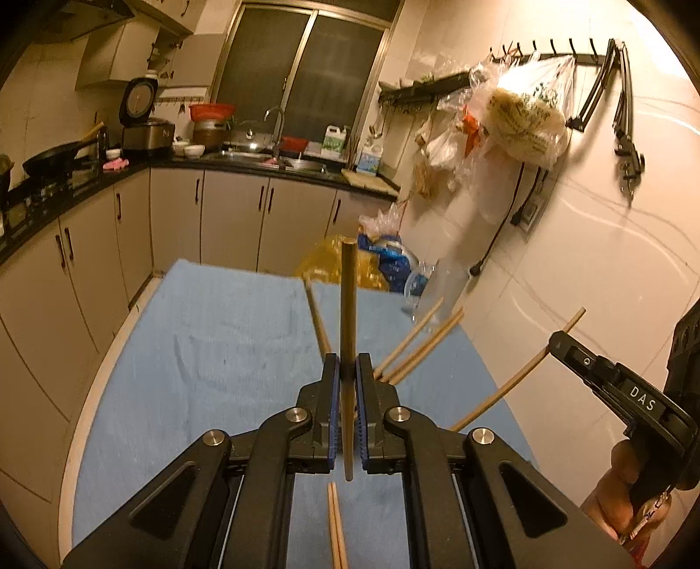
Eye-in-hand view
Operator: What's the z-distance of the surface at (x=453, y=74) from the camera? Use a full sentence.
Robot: The surface at (x=453, y=74) lies at roughly 69.4 cm from the camera.
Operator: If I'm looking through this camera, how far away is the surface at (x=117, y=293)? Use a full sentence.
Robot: Along the camera's viewing axis, the surface at (x=117, y=293) is 98.2 cm out.
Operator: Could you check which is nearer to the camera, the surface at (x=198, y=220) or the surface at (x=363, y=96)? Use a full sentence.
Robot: Out of the surface at (x=198, y=220) and the surface at (x=363, y=96), closest to the camera is the surface at (x=198, y=220).
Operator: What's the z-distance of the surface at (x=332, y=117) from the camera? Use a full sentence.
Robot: From the look of it, the surface at (x=332, y=117) is 164.1 cm from the camera.
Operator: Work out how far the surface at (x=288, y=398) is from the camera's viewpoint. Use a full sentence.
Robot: Seen from the camera, the surface at (x=288, y=398) lies at a depth of 35.2 cm.
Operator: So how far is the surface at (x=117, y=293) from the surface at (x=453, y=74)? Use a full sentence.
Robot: The direct distance between the surface at (x=117, y=293) and the surface at (x=453, y=74) works out to 177.0 cm.
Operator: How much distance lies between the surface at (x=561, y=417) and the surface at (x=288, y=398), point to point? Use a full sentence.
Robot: In the real scene, the surface at (x=561, y=417) and the surface at (x=288, y=398) are separated by 57.5 cm, point to point.
